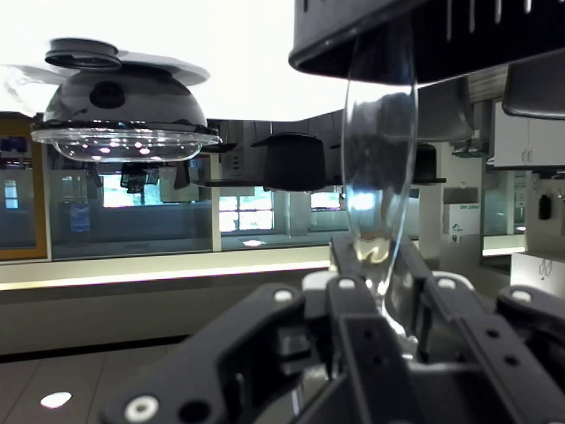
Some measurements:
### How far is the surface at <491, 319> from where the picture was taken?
10.2 centimeters.

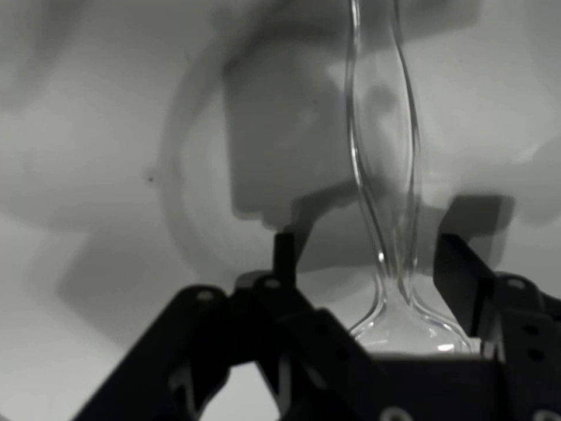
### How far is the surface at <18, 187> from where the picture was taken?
15.6 centimeters.

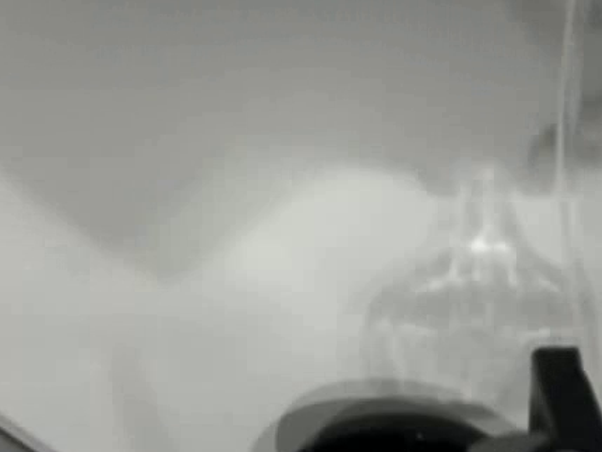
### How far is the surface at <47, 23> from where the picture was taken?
23.2 centimeters.

